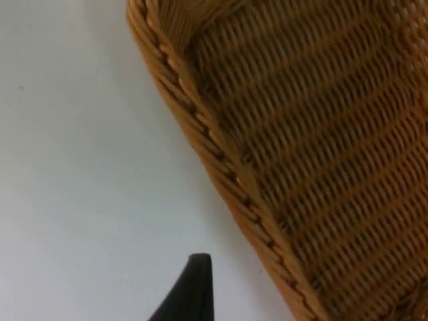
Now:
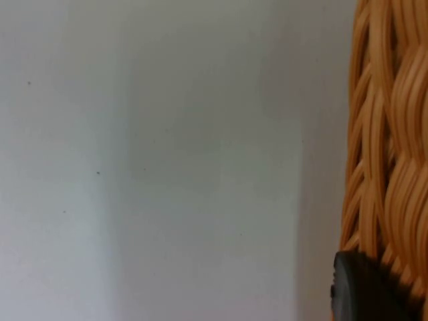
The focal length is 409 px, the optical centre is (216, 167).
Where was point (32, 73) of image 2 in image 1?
out of view
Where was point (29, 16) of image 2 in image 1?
out of view
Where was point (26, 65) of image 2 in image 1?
out of view
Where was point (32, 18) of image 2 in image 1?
out of view
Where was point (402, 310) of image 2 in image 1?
on the gripper
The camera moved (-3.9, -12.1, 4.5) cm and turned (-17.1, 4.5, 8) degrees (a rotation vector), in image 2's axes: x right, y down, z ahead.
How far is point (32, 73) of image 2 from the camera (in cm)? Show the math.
Same point in image 1: out of view, so can't triangulate
Depth by eye ~ 15.2 cm
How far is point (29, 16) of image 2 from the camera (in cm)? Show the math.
Same point in image 1: out of view, so can't triangulate
Depth by eye ~ 14.8 cm
